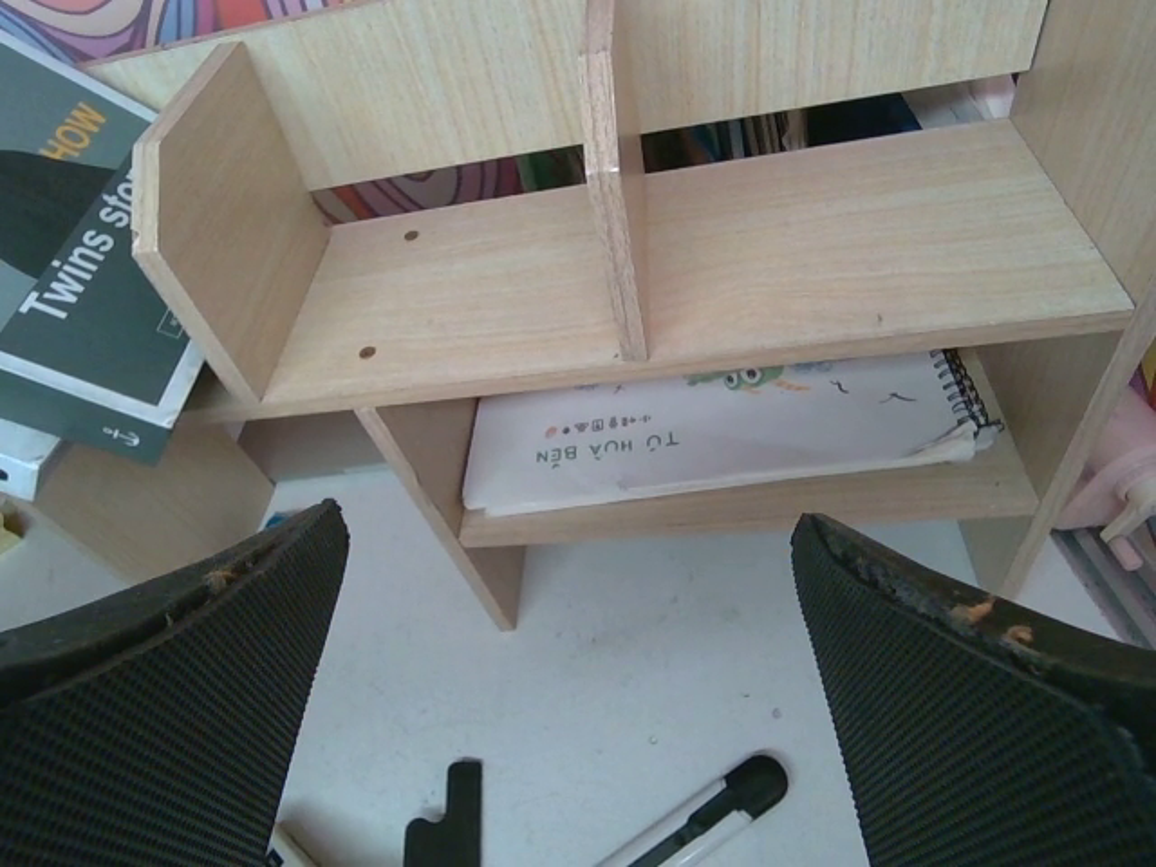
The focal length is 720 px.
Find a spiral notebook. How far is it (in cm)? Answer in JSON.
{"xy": [728, 428], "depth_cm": 40.5}
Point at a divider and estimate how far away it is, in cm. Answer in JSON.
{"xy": [230, 230], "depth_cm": 32.6}
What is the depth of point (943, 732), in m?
0.090
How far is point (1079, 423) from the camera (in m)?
0.310
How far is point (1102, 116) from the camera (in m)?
0.275
